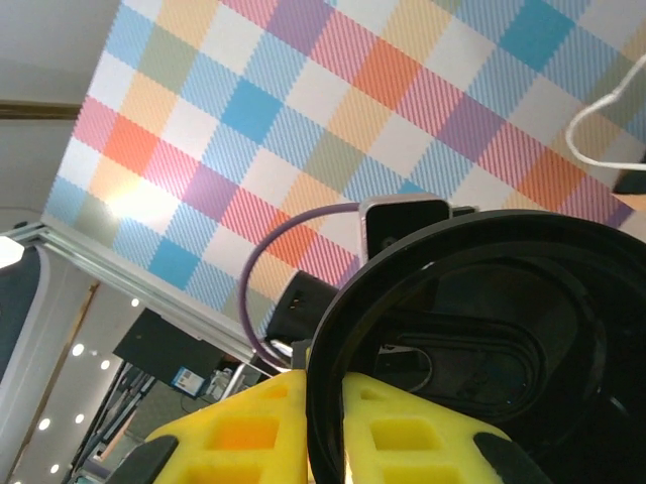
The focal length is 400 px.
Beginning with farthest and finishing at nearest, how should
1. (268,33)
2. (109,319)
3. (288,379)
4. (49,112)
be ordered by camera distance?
(109,319)
(49,112)
(268,33)
(288,379)

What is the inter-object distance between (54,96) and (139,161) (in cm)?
192.8

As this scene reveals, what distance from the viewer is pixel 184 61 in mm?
704

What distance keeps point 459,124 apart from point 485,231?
67.6 centimetres

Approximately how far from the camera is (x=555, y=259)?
0.090 meters

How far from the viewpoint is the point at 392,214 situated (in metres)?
0.192

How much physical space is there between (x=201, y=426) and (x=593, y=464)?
0.320 feet

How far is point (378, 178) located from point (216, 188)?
309mm

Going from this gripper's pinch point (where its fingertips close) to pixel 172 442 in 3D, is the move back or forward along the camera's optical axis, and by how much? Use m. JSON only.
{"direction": "back", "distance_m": 0.031}

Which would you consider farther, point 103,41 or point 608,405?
point 103,41

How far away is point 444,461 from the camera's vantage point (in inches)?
2.25

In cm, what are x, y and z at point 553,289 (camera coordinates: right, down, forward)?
(5.8, 1.1, 9.7)

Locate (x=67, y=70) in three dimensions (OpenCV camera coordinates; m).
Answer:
(-1.385, -0.957, 2.166)

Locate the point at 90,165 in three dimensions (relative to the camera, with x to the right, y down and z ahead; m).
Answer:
(-0.449, -0.153, 0.775)

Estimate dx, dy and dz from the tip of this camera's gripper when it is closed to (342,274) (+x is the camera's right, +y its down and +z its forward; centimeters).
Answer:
(4.7, 2.7, 69.6)

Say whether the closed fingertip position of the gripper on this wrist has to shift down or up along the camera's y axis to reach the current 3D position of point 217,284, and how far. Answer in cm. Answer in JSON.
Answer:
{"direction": "down", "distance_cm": 5.1}

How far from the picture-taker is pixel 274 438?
0.217 ft

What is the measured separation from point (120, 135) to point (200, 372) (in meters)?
0.575

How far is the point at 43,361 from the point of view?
12.879ft

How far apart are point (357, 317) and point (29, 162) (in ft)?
9.254

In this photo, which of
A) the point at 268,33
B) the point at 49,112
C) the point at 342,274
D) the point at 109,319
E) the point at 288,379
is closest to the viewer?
the point at 288,379

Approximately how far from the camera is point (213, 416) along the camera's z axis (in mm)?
70

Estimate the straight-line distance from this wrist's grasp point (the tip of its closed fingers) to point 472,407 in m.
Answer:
0.041

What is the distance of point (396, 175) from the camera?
2.377ft

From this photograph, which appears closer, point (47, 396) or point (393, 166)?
point (393, 166)

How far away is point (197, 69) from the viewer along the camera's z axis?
706 millimetres

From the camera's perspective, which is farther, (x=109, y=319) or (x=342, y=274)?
(x=109, y=319)
